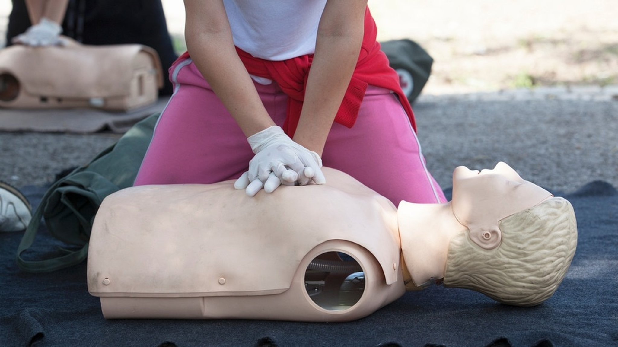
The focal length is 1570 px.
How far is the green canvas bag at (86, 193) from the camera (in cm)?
290.1
